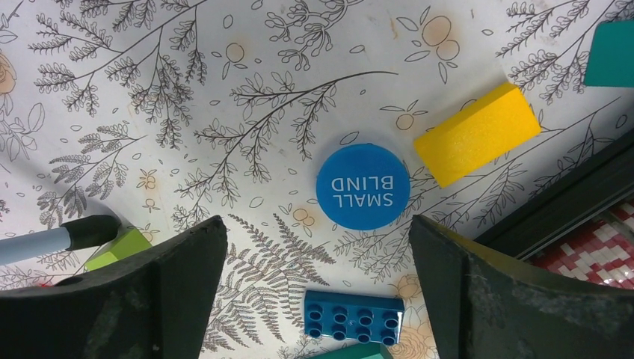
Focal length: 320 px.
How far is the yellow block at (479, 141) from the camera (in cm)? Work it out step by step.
Physical size ~ 2.7 cm
Opposite edges: (462, 111), (491, 160)
Apparent size = sqrt((491 - 462)**2 + (160 - 111)**2) = 57 px
Distance from the camera = focal length * physical size / apparent size = 320 * 2.7 / 57 = 15.2 cm
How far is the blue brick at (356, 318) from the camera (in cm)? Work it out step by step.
Physical size ~ 6.1 cm
Opposite edges: (304, 314), (401, 323)
Apparent size = sqrt((401 - 304)**2 + (323 - 314)**2) = 97 px
Distance from the camera = focal length * physical size / apparent size = 320 * 6.1 / 97 = 20.1 cm
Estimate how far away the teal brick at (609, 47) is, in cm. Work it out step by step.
Physical size ~ 2.6 cm
Opposite edges: (609, 22), (609, 86)
Apparent size = 86 - 22 = 64 px
Distance from the camera = focal length * physical size / apparent size = 320 * 2.6 / 64 = 13.0 cm
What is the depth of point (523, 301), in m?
0.067
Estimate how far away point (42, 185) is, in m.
0.204
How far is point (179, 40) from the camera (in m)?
0.157
